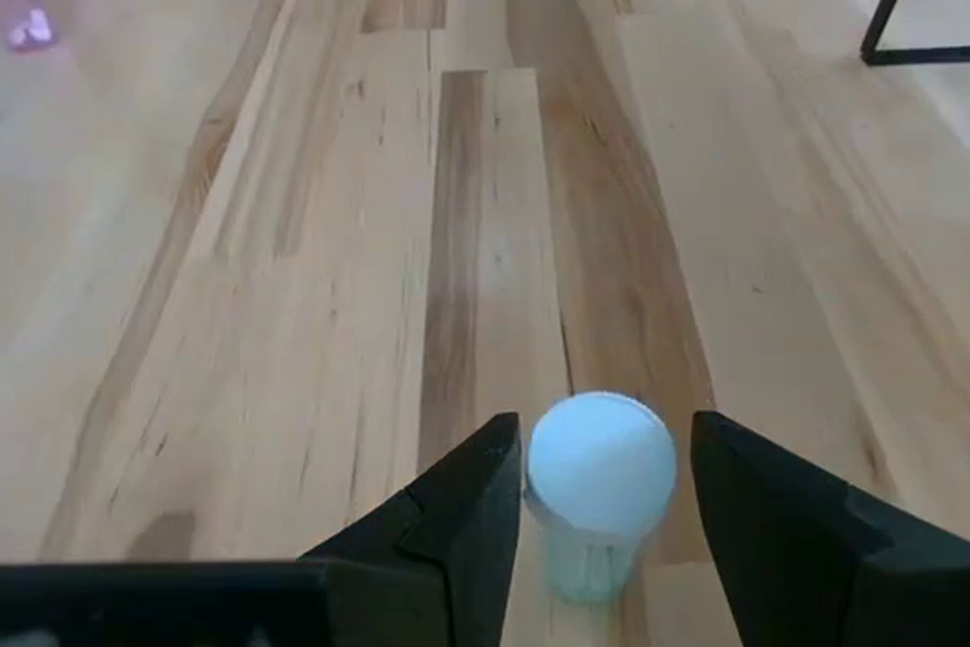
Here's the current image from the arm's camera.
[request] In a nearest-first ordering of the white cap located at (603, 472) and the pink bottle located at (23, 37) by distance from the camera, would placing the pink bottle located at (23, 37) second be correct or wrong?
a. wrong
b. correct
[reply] b
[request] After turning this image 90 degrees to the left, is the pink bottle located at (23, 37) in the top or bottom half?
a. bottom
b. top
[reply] a
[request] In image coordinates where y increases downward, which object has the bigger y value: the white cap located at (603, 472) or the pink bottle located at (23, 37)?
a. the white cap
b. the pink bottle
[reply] a
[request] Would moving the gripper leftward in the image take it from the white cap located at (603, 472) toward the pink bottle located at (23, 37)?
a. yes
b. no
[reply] a
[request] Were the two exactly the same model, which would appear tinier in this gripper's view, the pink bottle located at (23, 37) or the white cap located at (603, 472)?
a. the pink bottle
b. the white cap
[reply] a
